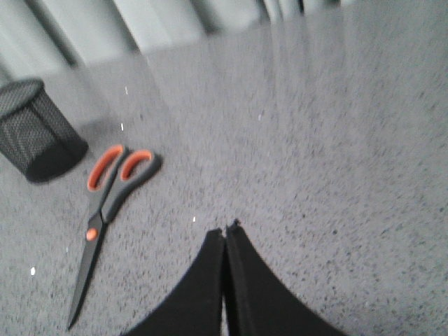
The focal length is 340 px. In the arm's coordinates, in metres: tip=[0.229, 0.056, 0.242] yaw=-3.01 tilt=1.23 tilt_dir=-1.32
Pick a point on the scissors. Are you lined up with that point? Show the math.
Scissors: pixel (108, 192)
Where the gripper would land, going straight down: below the picture
Gap right in the picture ≈ -0.160 m
Gap up in the picture ≈ 0.177 m
Picture right, in the arm's axes = (cos(yaw), sin(yaw)) = (cos(-3.01), sin(-3.01)) = (-0.991, -0.131)
Picture up, in the arm's axes = (-sin(yaw), cos(yaw)) = (0.131, -0.991)
Move = gap right × picture right + gap up × picture up = -0.160 × (-0.991, -0.131) + 0.177 × (0.131, -0.991) = (0.182, -0.154) m
Target = tip + move = (0.229, 0.056) + (0.182, -0.154) = (0.411, -0.098) m
Length of the move = √(0.182² + (-0.154)²) = 0.238 m
Lined up (within 0.02 m)? 0.238 ≥ 0.02, so no
